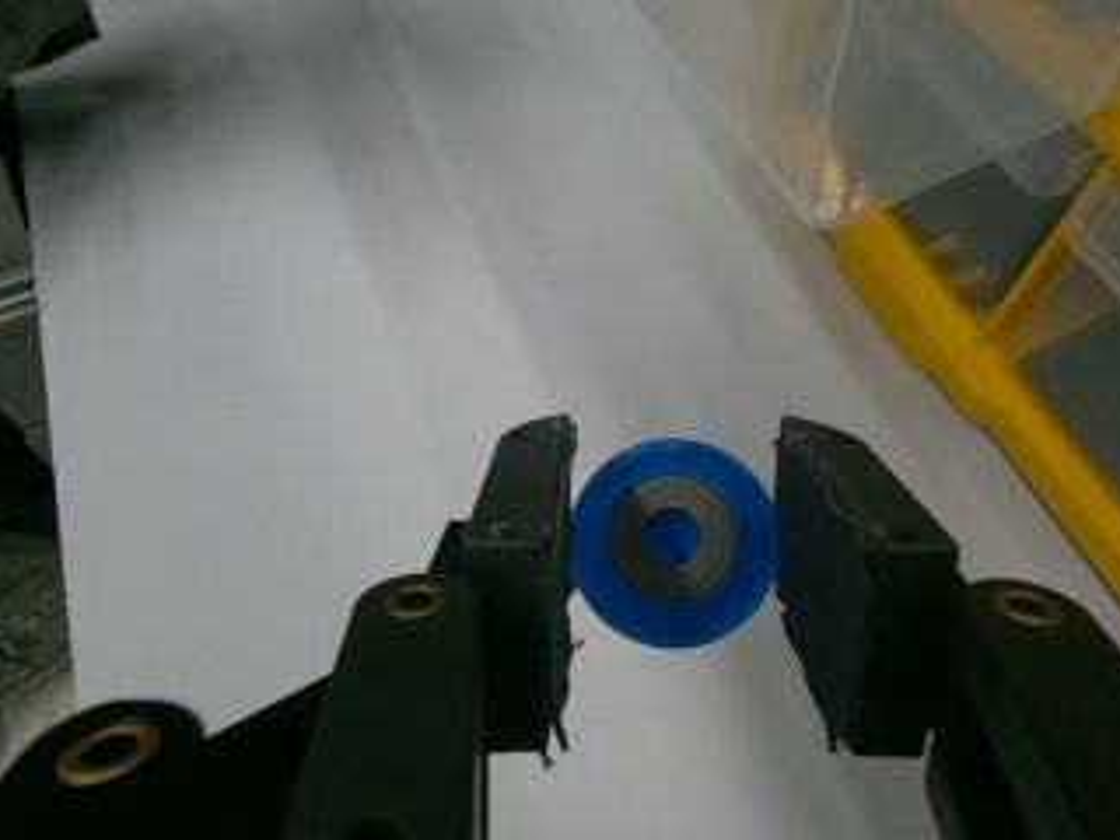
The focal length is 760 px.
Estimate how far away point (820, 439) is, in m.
0.094
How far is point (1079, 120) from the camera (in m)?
0.160
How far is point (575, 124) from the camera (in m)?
0.335
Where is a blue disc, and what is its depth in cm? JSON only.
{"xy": [673, 512], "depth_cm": 8.8}
